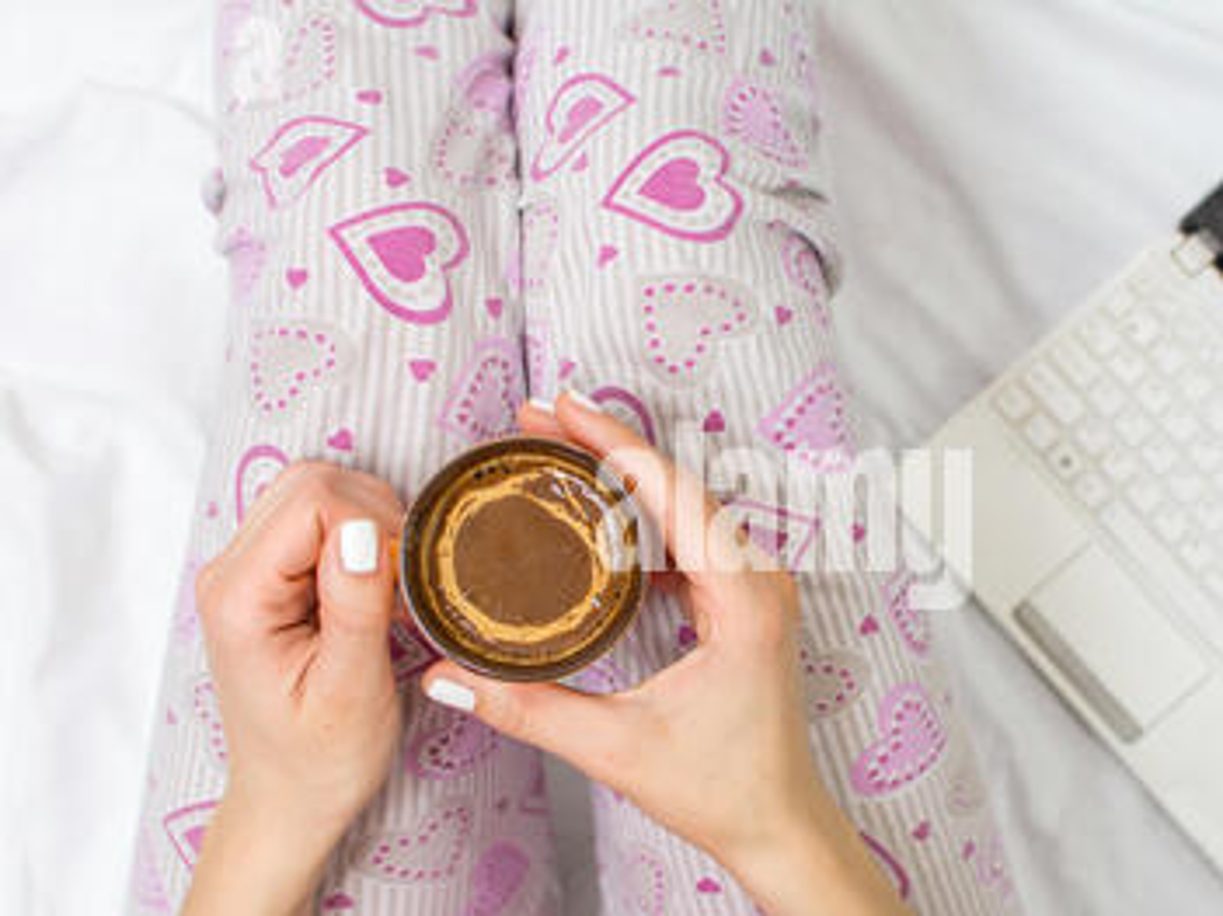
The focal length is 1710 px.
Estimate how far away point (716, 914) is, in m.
0.634
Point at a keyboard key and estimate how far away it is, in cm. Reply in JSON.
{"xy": [1168, 576], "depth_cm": 74.2}
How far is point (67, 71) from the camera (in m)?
0.804
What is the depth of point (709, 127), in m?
0.654
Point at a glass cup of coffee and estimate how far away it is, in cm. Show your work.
Location: (524, 559)
Endpoints: (405, 597), (639, 524)
Size in pixels = √((639 - 405)² + (597 - 524)²) = 245 px
Real size ≈ 7.8 cm
Distance = focal length × real size / size in pixels = 1710 × 7.8 / 245 = 54.4 cm
